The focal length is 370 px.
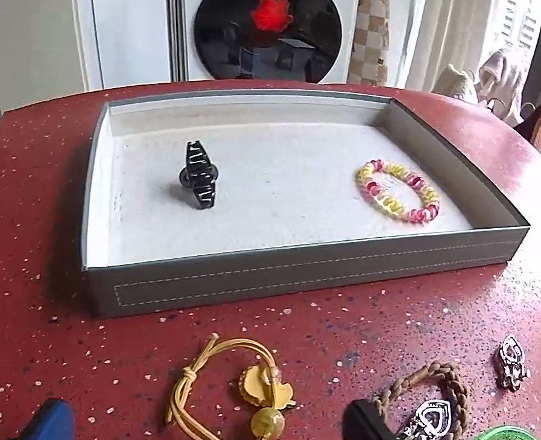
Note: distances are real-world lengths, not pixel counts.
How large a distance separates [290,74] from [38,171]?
113.5 cm

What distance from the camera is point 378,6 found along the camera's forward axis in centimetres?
121.8

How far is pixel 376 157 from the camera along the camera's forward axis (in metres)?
0.330

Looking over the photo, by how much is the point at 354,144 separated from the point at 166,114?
6.88 inches

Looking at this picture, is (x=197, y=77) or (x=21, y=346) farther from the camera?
(x=197, y=77)

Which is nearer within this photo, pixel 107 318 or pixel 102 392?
pixel 102 392

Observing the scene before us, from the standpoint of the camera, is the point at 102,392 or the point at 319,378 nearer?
the point at 102,392

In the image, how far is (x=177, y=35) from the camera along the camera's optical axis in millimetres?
931

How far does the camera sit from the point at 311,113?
0.367m

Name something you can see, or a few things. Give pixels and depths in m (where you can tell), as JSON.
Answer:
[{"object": "pink-and-yellow bead bracelet", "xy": [397, 191]}, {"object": "red speckled counter", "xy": [10, 262], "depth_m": 0.195}, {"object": "silver heart charm", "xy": [432, 422], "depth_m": 0.141}, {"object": "grey tray", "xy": [300, 274], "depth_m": 0.187}, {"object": "small silver ornament", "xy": [512, 361], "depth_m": 0.173}, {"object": "brown braided bracelet", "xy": [438, 382]}]

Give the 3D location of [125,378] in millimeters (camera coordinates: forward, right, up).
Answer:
(146, -65, -70)

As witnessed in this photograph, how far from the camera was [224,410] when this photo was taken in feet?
0.466

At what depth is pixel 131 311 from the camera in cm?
17.1

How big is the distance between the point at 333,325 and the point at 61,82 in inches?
37.12

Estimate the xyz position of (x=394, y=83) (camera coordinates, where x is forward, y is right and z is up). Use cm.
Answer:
(142.2, 52.4, 57.9)

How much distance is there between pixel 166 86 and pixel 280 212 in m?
0.283

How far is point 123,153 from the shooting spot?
29.5 cm

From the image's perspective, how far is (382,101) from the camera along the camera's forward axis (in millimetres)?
382
